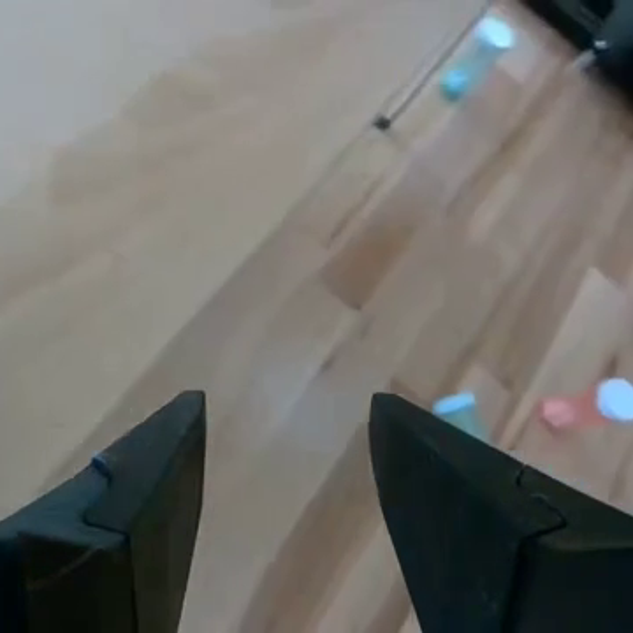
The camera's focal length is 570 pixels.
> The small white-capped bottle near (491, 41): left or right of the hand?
Right.
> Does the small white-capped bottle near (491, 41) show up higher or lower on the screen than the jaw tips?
Higher.
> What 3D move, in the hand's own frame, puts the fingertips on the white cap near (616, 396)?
Right by 22.1 centimeters, down by 11.0 centimeters, forward by 22.2 centimeters.
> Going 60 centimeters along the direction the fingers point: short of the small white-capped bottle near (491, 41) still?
No.
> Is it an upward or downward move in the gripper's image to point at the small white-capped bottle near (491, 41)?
Up.
